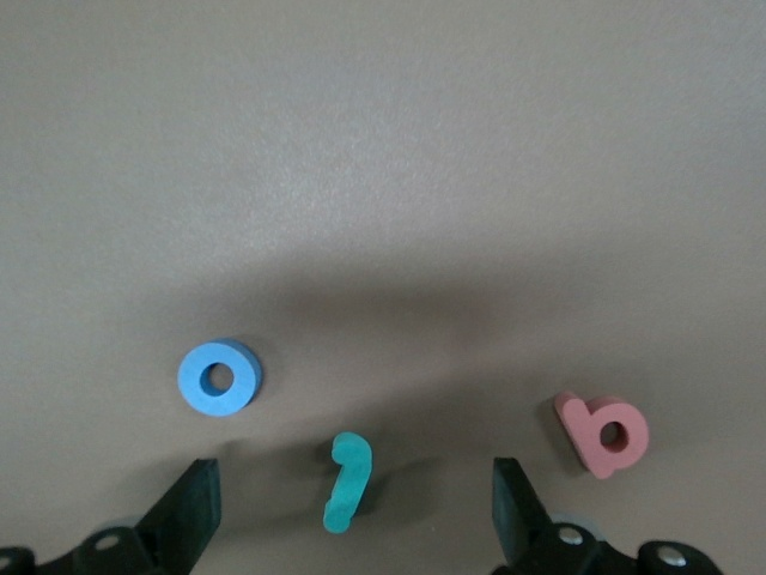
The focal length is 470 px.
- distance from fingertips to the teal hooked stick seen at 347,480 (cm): 0.8
